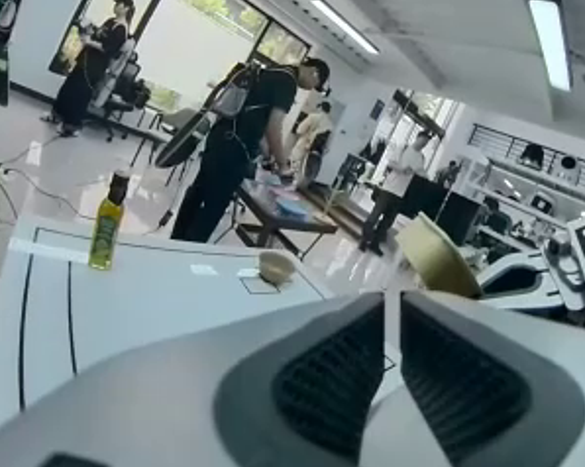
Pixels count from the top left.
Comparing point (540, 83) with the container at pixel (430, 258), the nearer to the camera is the container at pixel (430, 258).
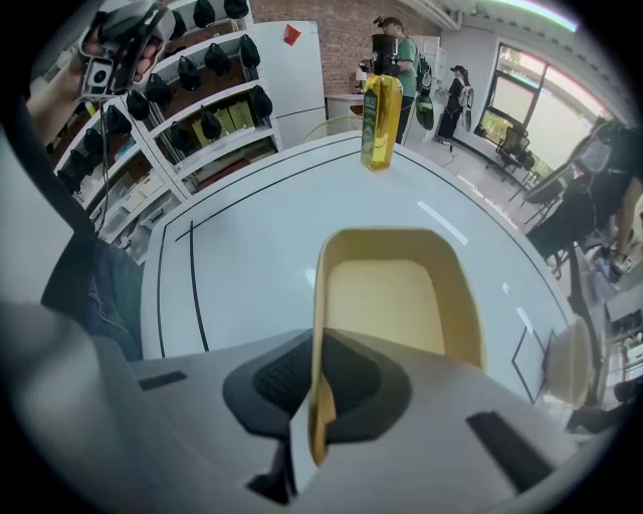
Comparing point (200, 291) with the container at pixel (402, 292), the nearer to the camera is the container at pixel (402, 292).
